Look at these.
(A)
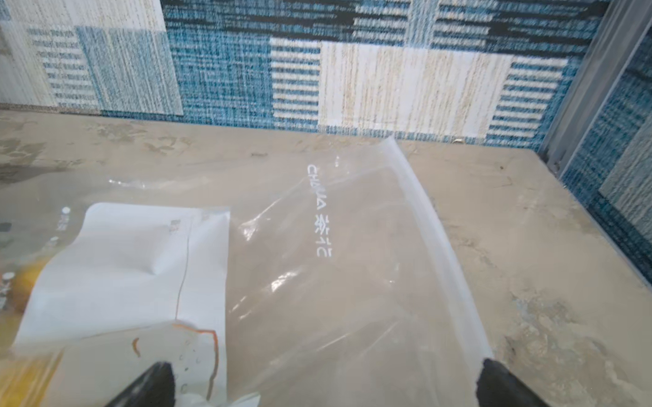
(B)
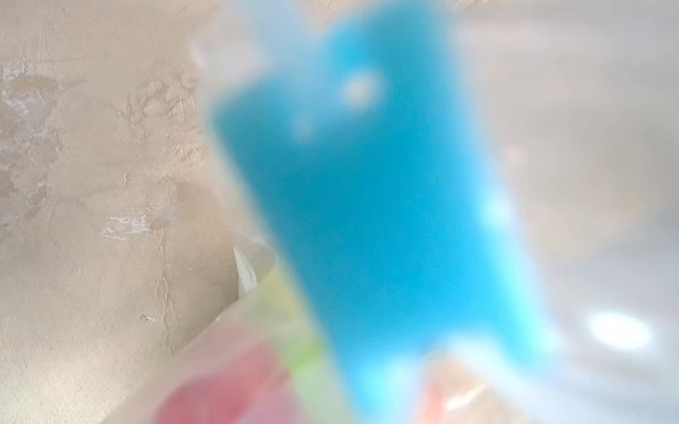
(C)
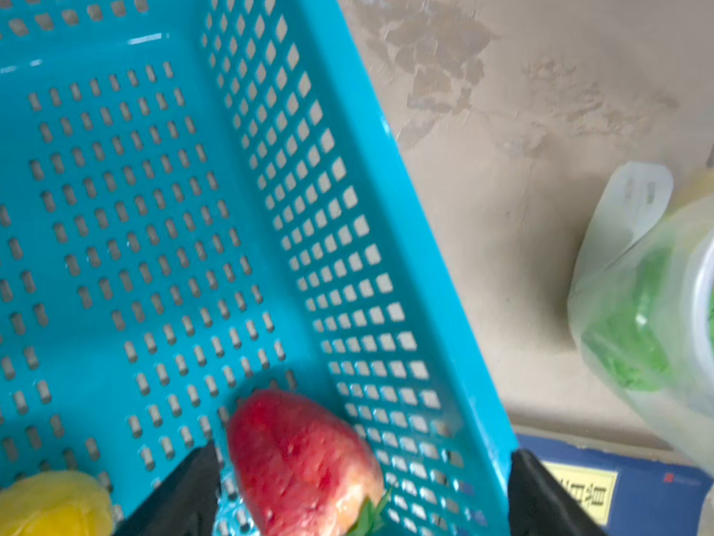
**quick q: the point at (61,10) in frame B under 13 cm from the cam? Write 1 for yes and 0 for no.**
0

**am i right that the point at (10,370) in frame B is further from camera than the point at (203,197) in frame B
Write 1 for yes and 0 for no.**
0

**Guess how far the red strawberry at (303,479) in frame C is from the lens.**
17.8 cm.

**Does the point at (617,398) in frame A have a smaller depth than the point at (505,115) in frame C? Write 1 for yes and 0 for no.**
1

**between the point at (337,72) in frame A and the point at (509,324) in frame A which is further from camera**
The point at (337,72) in frame A.

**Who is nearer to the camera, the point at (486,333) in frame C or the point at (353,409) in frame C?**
The point at (353,409) in frame C.

